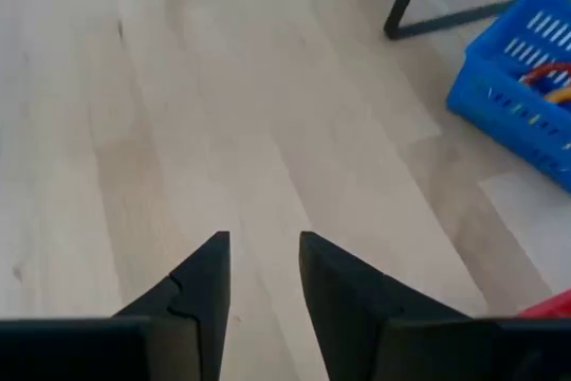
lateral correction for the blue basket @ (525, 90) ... right 190 mm
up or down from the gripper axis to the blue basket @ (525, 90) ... up
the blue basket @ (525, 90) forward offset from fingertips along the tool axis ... 151 mm
